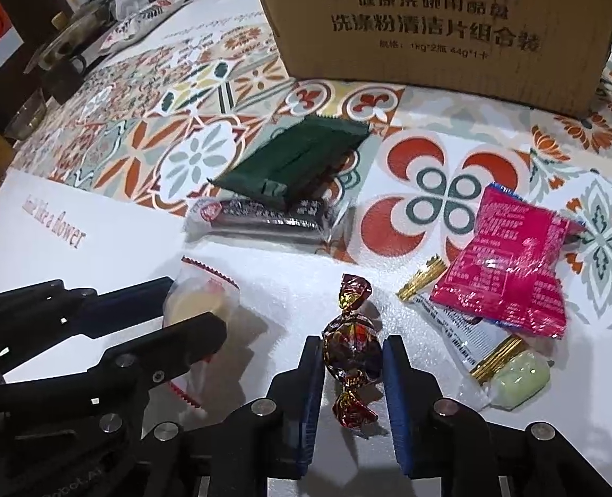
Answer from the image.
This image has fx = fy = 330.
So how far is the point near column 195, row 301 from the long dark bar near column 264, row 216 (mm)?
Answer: 55
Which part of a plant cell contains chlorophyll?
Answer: Chlorophyll is found in the chloroplasts.
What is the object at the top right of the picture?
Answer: It is a brown cardboard box with Chinese writing on it.
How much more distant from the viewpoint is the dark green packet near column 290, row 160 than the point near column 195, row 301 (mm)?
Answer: 38
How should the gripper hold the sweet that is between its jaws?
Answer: Gently, around its middle
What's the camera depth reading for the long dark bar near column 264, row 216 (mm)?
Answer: 165
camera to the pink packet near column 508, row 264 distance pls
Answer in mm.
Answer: 108
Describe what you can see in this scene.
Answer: Several wrapped sweets and small packets are spread on a surface with a white area and a colourful floral tile pattern. Black gripper parts reach in from the bottom and left, and a cardboard box with Chinese writing stands at the back.
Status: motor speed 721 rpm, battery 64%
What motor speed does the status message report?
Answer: The motor speed is 721 rpm.
